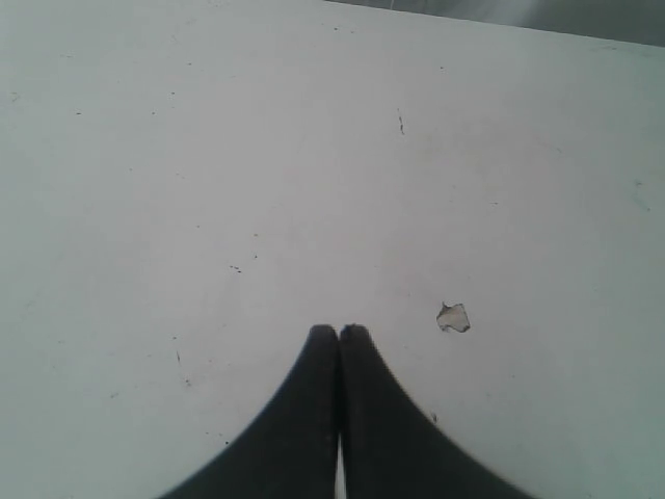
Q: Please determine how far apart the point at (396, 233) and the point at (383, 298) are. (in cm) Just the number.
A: 6
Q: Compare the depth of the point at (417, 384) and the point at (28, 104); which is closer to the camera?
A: point at (417, 384)
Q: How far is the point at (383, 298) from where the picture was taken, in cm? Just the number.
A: 31
